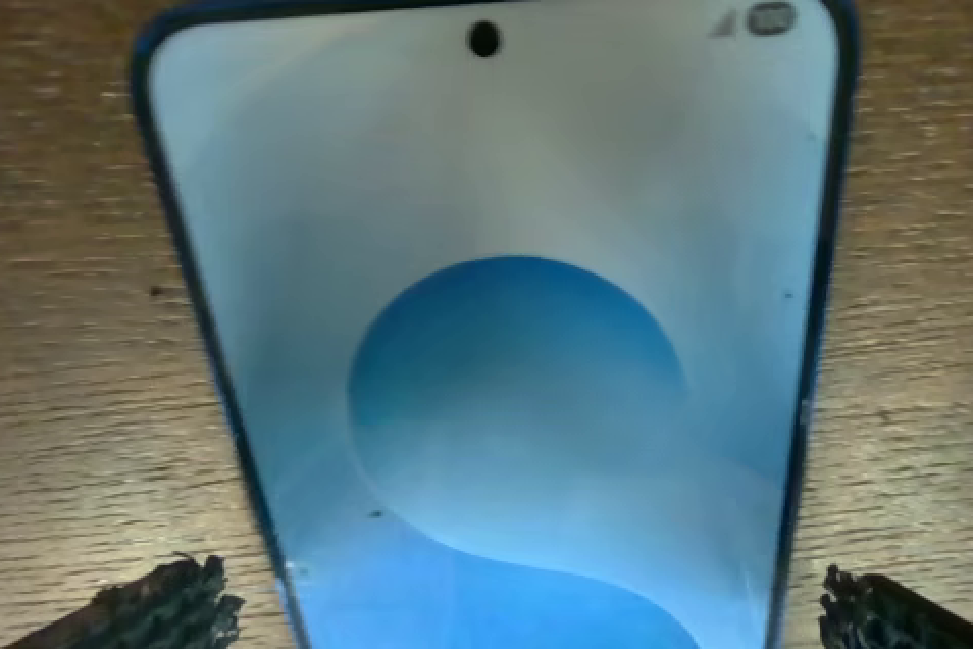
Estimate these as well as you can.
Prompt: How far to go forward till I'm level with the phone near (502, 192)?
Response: Close to 13 mm.

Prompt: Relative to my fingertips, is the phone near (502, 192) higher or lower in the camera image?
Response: The phone near (502, 192) is higher in the camera image.

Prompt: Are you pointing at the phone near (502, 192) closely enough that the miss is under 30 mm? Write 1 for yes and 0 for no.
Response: 0

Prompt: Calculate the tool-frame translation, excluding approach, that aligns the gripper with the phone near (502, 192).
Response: Move 4 mm left and 55 mm up.

